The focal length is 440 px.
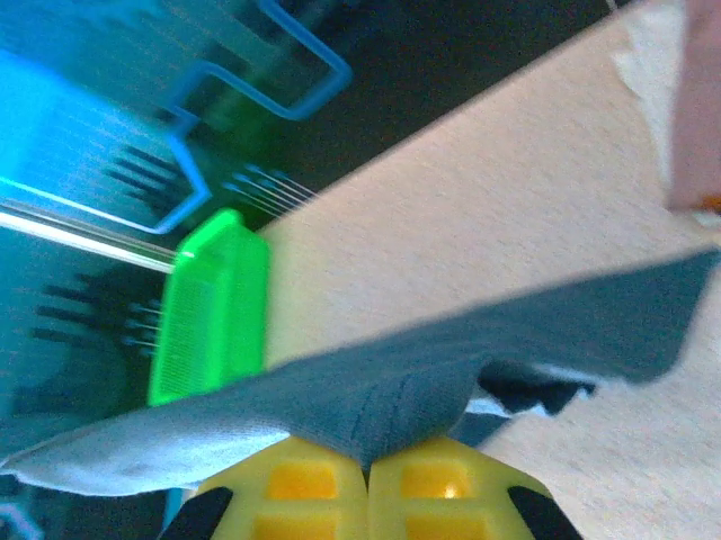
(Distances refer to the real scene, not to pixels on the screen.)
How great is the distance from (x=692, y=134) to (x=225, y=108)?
1.757ft

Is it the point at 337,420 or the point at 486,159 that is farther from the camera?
the point at 486,159

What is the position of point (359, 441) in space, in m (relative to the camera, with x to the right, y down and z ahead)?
(0.000, 0.029, 0.076)

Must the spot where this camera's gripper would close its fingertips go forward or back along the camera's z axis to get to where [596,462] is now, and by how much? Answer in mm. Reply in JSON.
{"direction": "forward", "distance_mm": 272}

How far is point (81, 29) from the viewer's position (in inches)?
19.74

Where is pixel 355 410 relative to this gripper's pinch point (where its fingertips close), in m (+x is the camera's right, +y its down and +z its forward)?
(-0.003, -0.009, -0.009)

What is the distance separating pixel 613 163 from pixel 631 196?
0.042 metres

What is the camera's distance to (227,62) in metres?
0.540

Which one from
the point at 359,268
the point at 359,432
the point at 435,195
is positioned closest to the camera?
the point at 359,432

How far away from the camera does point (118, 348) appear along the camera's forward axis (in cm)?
90.3

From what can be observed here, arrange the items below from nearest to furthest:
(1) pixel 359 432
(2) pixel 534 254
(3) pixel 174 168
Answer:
(1) pixel 359 432 → (2) pixel 534 254 → (3) pixel 174 168

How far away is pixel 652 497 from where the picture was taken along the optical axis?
1.089ft

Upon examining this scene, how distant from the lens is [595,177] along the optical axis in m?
0.438

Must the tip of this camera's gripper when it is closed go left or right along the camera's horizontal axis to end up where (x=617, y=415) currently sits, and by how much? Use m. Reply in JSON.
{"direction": "right", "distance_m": 0.212}

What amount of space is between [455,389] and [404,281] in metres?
0.497

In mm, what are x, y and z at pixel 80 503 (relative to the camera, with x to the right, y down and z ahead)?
(-504, 410, 780)

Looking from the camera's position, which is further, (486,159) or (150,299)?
(150,299)

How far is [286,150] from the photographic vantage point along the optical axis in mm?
685

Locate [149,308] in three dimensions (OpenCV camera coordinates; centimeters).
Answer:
(-47.1, 7.6, 97.1)

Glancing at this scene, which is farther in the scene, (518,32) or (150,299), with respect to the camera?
(150,299)

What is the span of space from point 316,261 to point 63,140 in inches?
16.84

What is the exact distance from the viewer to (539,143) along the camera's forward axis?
1.627 feet

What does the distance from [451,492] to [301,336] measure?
64.9cm

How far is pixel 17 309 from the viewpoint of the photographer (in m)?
0.800

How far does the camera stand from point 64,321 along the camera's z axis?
84.7cm

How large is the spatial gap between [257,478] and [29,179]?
35.86 inches

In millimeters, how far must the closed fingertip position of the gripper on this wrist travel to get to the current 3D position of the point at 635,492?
354
